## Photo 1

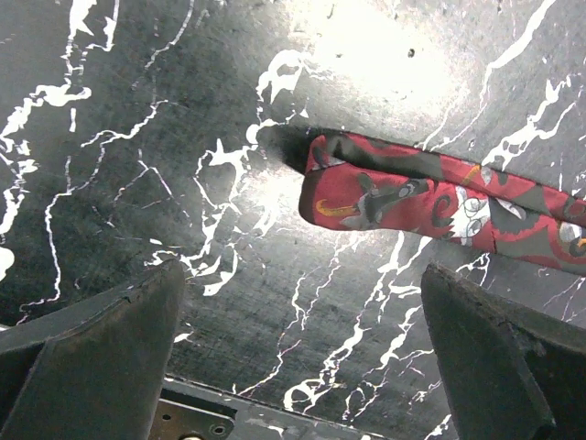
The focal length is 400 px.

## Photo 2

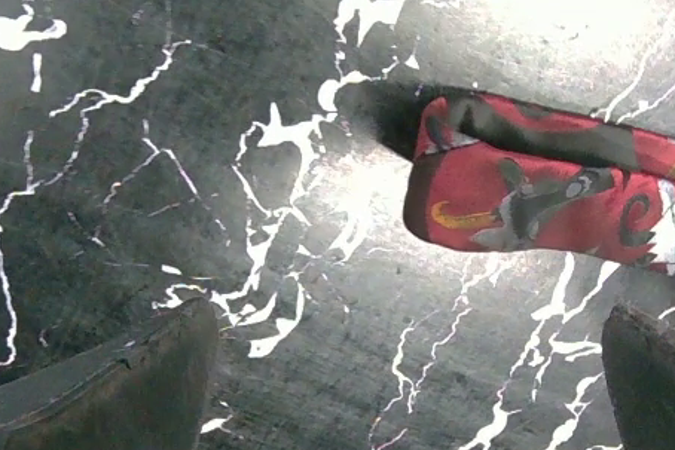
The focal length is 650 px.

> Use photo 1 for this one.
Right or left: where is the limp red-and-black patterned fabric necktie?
Right
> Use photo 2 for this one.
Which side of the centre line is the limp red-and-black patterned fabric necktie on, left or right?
Right
